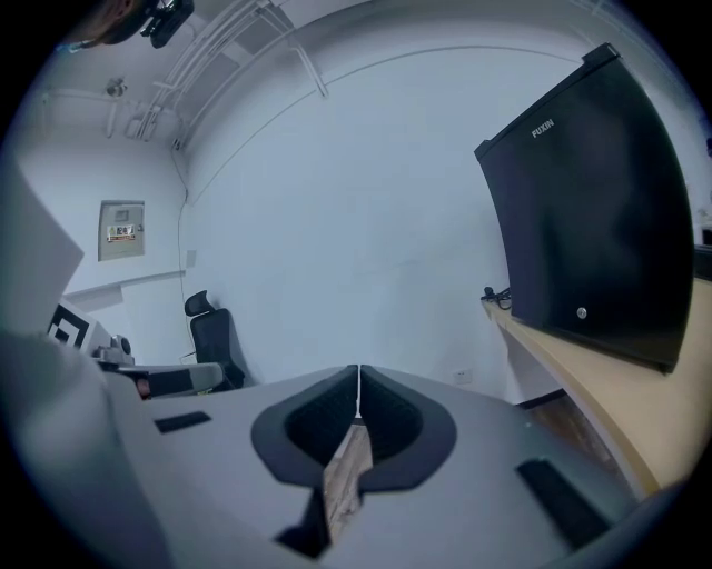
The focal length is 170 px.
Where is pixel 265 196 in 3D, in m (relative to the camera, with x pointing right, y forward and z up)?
(-0.578, 0.881, 0.537)

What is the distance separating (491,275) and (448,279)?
18.6 centimetres

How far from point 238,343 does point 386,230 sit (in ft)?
4.801

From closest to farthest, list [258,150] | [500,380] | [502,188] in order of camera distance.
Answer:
[502,188], [500,380], [258,150]

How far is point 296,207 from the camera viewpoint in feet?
2.712

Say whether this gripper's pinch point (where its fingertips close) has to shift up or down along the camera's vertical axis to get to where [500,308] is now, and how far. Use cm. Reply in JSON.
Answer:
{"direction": "down", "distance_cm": 3.6}

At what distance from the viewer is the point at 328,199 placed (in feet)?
2.513

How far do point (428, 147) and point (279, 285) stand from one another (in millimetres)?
1052

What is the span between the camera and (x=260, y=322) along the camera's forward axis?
3.472ft

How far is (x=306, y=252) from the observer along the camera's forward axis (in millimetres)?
853

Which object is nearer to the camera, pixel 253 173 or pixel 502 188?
pixel 502 188

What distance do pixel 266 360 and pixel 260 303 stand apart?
468 millimetres

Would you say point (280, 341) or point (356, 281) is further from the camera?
point (280, 341)

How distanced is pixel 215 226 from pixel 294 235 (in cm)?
88.7

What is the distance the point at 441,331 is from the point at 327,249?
0.667 meters

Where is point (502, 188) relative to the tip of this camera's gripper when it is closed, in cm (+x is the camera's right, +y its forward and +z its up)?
(35.7, 19.8, 28.8)

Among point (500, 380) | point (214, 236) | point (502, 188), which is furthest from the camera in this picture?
point (214, 236)

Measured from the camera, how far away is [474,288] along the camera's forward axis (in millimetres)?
633

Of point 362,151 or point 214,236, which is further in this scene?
point 214,236

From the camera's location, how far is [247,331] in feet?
3.707

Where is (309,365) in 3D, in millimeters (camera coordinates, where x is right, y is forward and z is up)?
(-318, 986, -521)

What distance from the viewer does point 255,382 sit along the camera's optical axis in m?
1.254

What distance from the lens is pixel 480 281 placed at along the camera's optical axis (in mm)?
621

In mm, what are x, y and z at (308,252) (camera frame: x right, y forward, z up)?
(-266, 848, 162)

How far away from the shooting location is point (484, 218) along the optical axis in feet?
1.878

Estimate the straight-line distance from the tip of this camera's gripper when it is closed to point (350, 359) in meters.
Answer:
0.861

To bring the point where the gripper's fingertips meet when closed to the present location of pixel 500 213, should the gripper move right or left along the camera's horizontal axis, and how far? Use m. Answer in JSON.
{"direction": "right", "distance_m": 0.374}
